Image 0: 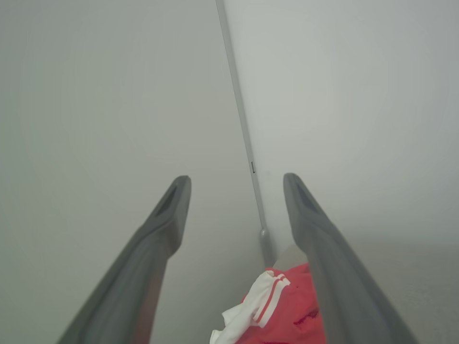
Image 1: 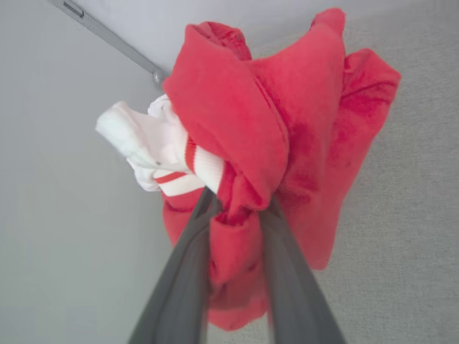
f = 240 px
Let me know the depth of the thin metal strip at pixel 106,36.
Somewhere near 47.9 cm.

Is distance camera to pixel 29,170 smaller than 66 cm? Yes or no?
Yes

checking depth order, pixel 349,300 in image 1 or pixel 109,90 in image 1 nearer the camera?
The nearer one is pixel 349,300 in image 1.

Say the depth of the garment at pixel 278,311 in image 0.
I'd say 25.2 cm.

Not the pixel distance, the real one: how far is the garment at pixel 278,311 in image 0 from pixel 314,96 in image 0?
About 46.7 cm, straight-line.

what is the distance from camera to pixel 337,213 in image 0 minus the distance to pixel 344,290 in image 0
Around 56.4 cm deeper.

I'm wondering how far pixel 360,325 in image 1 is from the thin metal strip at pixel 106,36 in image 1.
Straight line: 63.9 cm.

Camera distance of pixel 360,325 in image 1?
24.6 cm, roughly.

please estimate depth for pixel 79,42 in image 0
Its depth is about 36.6 cm.

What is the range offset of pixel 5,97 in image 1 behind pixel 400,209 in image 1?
8.8 cm farther.

